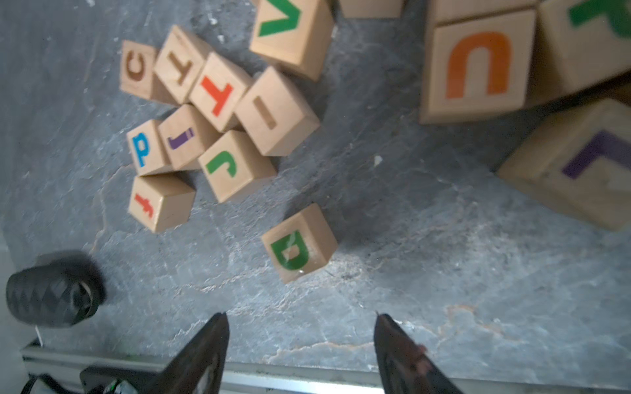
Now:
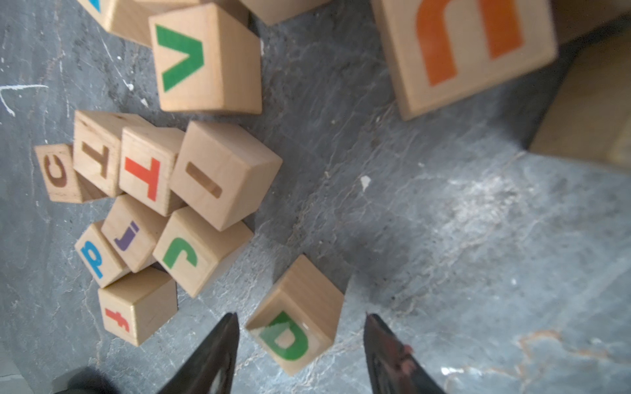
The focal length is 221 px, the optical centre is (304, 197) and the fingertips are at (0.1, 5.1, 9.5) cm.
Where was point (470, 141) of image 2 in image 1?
[460, 153]
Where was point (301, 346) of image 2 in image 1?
[302, 260]
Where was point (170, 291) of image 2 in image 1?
[189, 201]
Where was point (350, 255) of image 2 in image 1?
[347, 213]
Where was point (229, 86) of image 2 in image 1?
[308, 51]
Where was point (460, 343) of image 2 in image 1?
[406, 301]
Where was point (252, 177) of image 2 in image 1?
[301, 124]
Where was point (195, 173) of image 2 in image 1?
[259, 106]
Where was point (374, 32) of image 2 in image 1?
[421, 53]
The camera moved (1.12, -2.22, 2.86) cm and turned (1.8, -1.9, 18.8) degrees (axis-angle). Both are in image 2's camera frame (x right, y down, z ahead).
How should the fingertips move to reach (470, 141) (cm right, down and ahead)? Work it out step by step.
Same point in image 1: (460, 153)
Lens distortion: small
Corrected for the turn = (460, 153) rotated by (-1.8, 1.9, -18.8) degrees = (448, 110)
Disparity in y = 110 − 141 = -31 px
Pixels from centre = 110 − 197 = -87 px
Depth = (focal length × move down − pixels from centre × move ahead) / disparity = (221 × (-2.22) − (-87) × 2.86) / (-31) = (-490.62 − (-248.82)) / (-31) = -241.8 / (-31) = 7.8 cm
Right of the camera = (x − centre x) × depth / focal length = (470 − 304) × 7.8 / 221 = 5.9 cm
Down from the camera = (y − centre y) × depth / focal length = (141 − 197) × 7.8 / 221 = -2.0 cm
From the fingertips = (right, down, depth) − fingertips = (5.9, -2.0, 7.8) − (0.1, 5.1, 9.5) = (5.8, -7.1, -1.7) cm
If I closed now, would that point be between the fingertips? no
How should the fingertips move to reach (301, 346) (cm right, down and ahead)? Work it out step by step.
Same point in image 1: (302, 260)
Lens distortion: small
Corrected for the turn = (302, 260) rotated by (-1.8, 1.9, -18.8) degrees = (331, 264)
Disparity in y = 264 − 346 = -82 px
Pixels from centre = 264 − 197 = 67 px
Depth = (focal length × move down − pixels from centre × move ahead) / disparity = (221 × (-2.22) − 67 × 2.86) / (-82) = (-490.62 − 191.62) / (-82) = -682.24 / (-82) = 8.3 cm
Right of the camera ≈ -0.1 cm
Down from the camera ≈ 5.3 cm
From the fingertips = (right, down, depth) − fingertips = (-0.1, 5.3, 8.3) − (0.1, 5.1, 9.5) = (-0.2, 0.2, -1.2) cm
If I closed now, would that point be between the fingertips? yes
